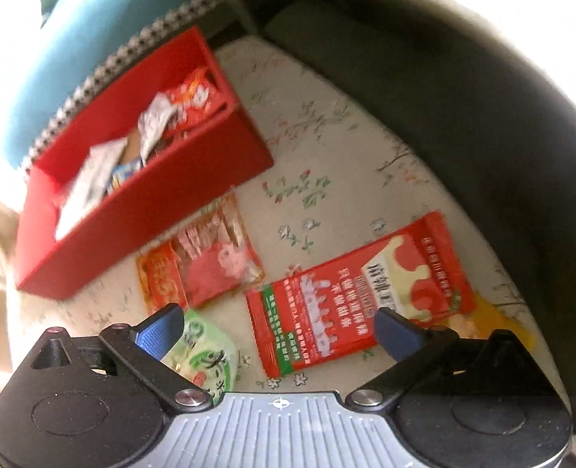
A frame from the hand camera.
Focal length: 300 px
1. Which is at a greater distance from the camera, pixel 422,284 or the orange packet at 157,278?
the orange packet at 157,278
2. Which is at a greater distance from the camera, pixel 297,74 or pixel 342,17?
pixel 297,74
3. What distance is there between pixel 342,17 and the orange packet at 157,278 (m)?
About 0.225 metres, straight-line.
4. Tell me the distance from the viewpoint to pixel 146,314. (in m)
Looks like 0.224 metres.
5. Where along the depth axis is pixel 124,209, counting from the camera (m)?
Approximately 0.196 metres.
